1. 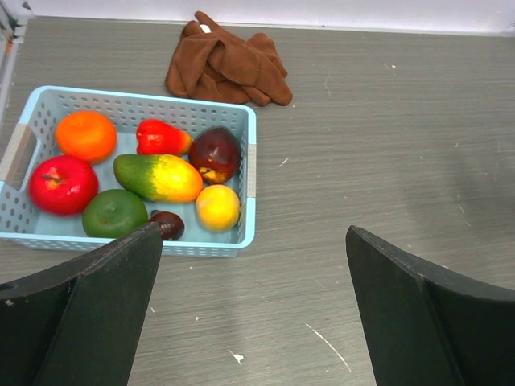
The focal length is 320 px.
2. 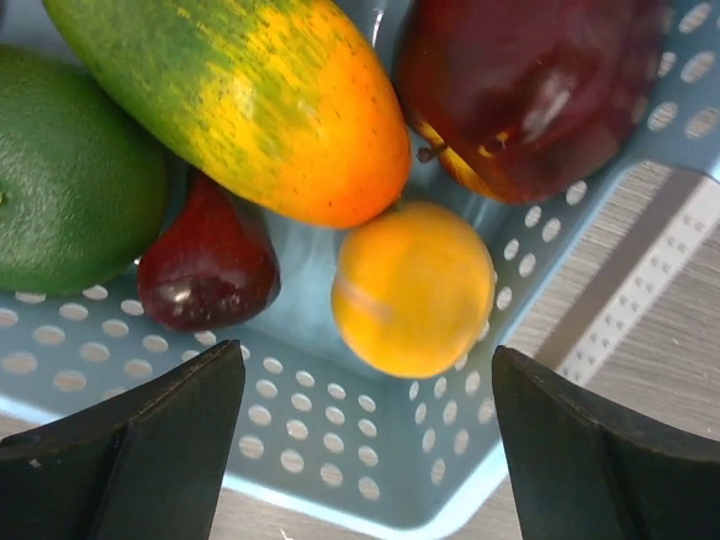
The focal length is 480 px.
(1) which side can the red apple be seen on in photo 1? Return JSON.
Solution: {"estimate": "left"}
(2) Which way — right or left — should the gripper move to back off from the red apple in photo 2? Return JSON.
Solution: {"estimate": "left"}
